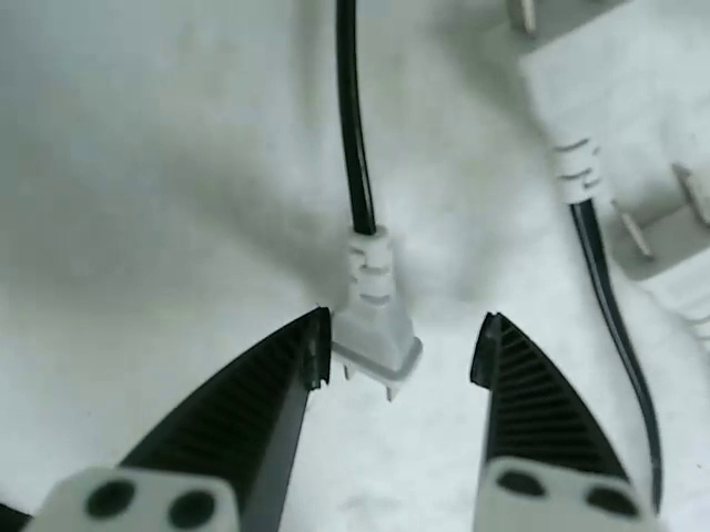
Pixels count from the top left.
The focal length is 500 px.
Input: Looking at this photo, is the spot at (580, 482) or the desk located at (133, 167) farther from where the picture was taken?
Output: desk located at (133, 167)
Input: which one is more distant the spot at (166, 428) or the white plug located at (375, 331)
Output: white plug located at (375, 331)
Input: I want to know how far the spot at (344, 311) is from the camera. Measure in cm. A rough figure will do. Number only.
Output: 12
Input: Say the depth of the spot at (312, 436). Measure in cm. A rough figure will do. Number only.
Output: 16
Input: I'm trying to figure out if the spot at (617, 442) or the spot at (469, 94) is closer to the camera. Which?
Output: spot at (469, 94)
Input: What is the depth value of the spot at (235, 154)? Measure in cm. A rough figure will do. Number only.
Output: 11
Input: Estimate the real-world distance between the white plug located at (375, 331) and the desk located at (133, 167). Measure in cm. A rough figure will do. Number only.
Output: 7
